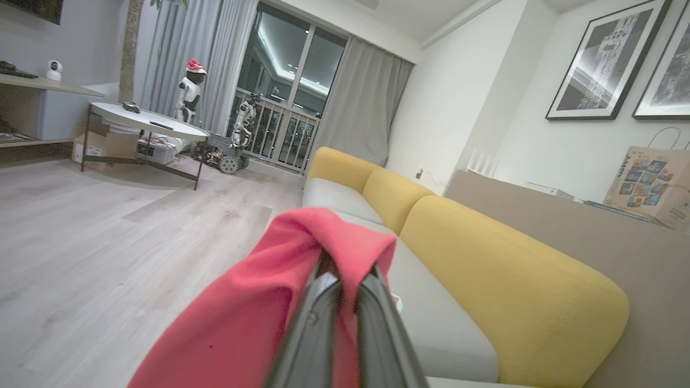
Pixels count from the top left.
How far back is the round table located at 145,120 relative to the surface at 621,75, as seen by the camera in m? 0.44 metres
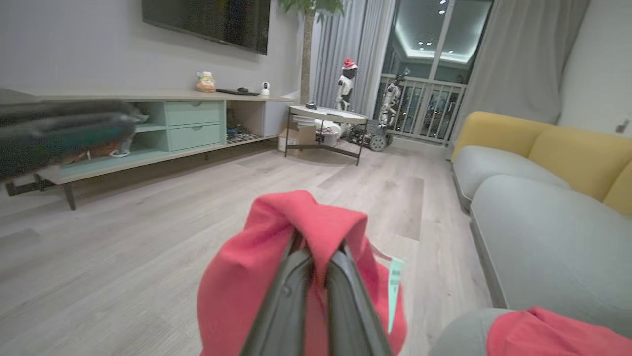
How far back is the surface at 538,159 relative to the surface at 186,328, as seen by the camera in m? 1.45 metres
